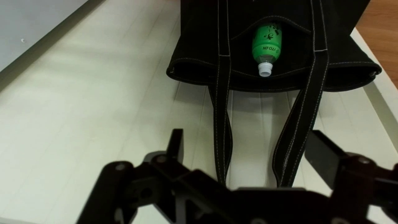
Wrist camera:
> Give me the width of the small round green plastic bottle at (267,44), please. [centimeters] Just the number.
6.3
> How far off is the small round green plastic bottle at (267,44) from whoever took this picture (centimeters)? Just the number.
50.0
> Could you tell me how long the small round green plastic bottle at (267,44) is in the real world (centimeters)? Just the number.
12.0
